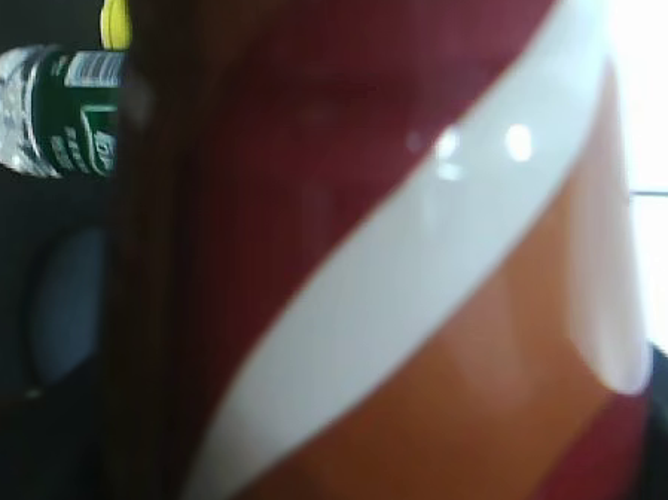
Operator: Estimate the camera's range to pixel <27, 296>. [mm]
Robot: 263 mm
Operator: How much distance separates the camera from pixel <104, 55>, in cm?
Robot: 25.1 cm
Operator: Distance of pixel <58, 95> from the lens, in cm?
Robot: 24.3 cm
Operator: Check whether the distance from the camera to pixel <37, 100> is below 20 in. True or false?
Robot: True
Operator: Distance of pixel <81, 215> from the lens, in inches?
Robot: 11.8 in
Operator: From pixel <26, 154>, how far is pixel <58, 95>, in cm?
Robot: 2.3 cm
